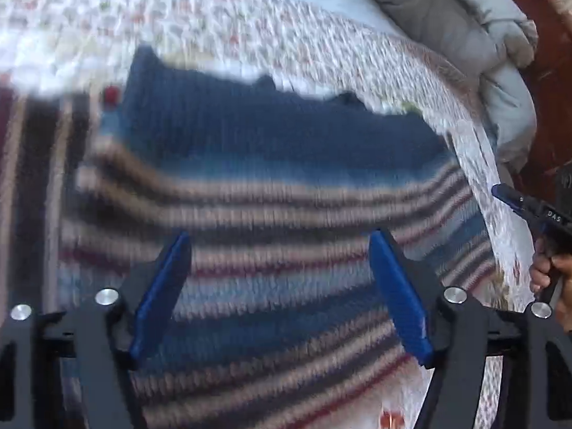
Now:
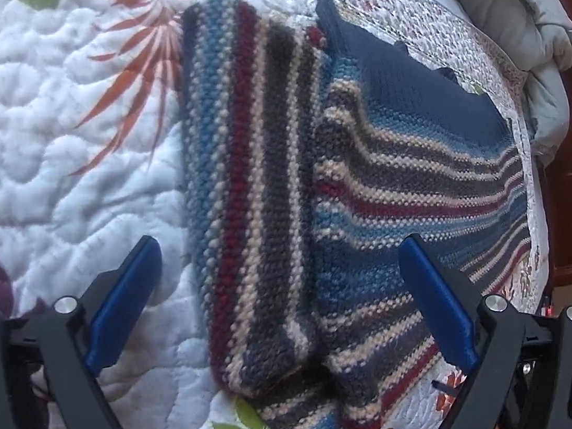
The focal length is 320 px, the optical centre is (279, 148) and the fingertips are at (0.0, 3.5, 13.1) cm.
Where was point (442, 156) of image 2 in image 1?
[291, 201]
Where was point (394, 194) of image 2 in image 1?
[196, 256]
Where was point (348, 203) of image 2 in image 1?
[108, 271]
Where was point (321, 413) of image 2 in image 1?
out of view
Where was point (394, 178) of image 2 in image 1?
[199, 237]
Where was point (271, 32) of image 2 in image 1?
[28, 108]
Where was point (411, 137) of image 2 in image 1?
[234, 186]
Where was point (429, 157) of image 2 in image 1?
[266, 205]
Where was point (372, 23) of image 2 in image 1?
[235, 59]
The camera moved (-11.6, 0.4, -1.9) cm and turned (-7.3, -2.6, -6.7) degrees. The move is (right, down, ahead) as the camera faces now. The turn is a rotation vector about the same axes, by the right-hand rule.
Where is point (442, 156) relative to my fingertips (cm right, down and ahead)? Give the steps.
Match in image 1: (291, 201)
Lens distortion: too large to triangulate
Depth ≈ 24.4 cm
Right of the camera ≈ 13.6 cm
Down from the camera ≈ 0.7 cm
Offset = (right, down, depth) - fingertips = (13.6, 0.7, 24.4) - (0.0, 3.5, 13.1) = (13.6, -2.8, 11.3) cm
Is that point where the fingertips would close? no
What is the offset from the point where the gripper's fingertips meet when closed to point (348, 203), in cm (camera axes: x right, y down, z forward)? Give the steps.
Match in image 1: (108, 271)
Lens distortion: too large to triangulate
Depth ≈ 15.5 cm
Right of the camera = (x - centre x) · depth / focal length = (348 - 279) · 15.5 / 320 = 3.3 cm
Down from the camera = (y - centre y) · depth / focal length = (203 - 148) · 15.5 / 320 = 2.7 cm
Offset = (right, down, depth) - fingertips = (3.3, 2.7, 15.5) - (0.0, 3.5, 13.1) = (3.3, -0.8, 2.4) cm
Is that point where the fingertips would close? no
